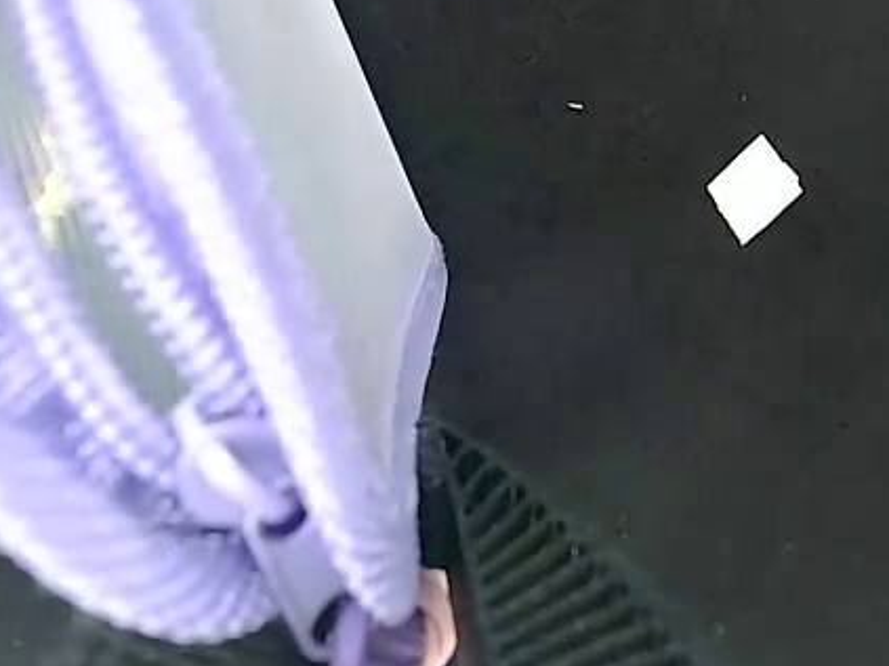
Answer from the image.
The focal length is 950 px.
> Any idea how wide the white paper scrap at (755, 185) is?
2.5 centimeters
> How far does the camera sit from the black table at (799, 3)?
27.2 centimeters
